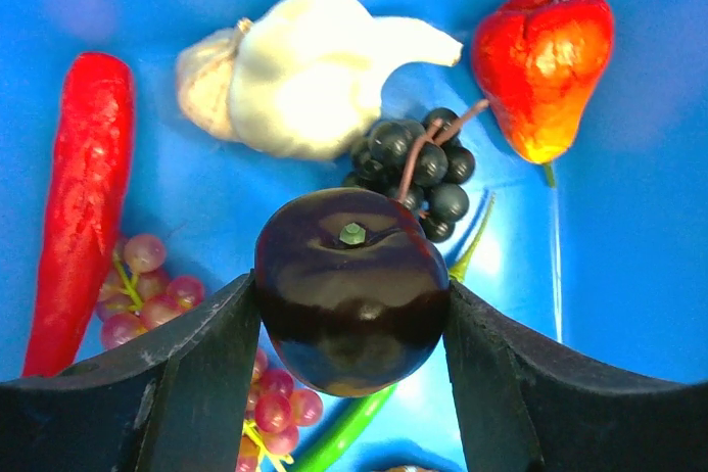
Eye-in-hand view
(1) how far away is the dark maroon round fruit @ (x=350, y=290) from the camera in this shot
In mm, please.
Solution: ~115 millimetres
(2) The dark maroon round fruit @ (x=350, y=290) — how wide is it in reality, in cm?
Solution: ~5.4 centimetres
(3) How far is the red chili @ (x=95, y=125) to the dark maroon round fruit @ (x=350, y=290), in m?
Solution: ~0.141 metres
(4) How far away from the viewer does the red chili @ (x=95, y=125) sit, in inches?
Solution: ~7.2 inches
